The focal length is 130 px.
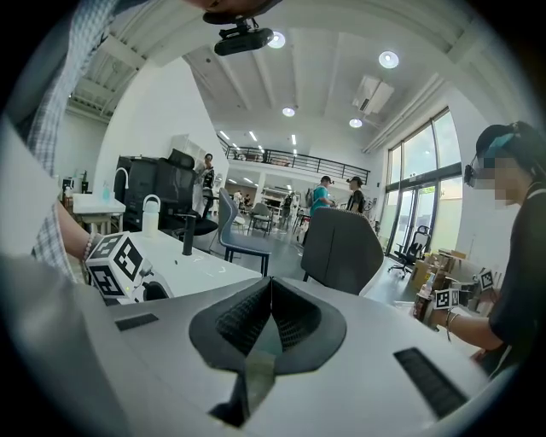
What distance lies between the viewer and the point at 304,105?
460.1 centimetres

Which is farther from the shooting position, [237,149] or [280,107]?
[237,149]

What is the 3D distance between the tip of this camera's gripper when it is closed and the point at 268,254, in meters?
0.861

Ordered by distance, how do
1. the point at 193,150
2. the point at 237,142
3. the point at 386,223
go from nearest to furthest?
the point at 193,150
the point at 386,223
the point at 237,142

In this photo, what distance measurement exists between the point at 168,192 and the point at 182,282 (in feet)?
3.743

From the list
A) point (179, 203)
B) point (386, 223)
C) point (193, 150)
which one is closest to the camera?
point (179, 203)

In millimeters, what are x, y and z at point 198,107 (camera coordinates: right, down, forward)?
(-1906, -2733, 2403)

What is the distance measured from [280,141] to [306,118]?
1.642 m

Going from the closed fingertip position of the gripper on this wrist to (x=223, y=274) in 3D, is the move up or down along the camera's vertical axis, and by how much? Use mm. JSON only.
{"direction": "down", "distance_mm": 173}

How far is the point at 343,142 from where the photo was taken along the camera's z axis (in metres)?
5.001

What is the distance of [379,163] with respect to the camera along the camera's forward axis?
13.786 ft

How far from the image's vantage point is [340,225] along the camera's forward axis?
546 millimetres

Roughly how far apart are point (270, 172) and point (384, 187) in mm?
4816

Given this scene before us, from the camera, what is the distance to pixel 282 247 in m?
2.705

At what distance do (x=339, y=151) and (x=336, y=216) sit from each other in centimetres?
607.5

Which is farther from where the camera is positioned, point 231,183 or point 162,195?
point 231,183

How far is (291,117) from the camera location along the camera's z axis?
16.484ft

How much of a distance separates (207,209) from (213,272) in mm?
1125

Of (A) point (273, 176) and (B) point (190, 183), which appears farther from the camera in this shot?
(A) point (273, 176)

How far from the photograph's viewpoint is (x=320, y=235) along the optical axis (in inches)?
25.36

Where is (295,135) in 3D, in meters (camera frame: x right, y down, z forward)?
(1.027, -3.707, 5.319)

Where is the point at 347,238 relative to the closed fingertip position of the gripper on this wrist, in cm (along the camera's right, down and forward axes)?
(33.6, 5.0, 41.1)

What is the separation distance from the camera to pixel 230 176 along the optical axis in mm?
6010

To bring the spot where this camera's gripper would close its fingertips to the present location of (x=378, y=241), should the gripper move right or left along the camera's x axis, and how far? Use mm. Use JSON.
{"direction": "right", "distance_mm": 447}

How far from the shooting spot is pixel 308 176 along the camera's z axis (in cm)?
544.3

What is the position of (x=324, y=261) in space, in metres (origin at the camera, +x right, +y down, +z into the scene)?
(0.267, 0.241, 0.621)

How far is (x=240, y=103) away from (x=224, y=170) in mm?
3680
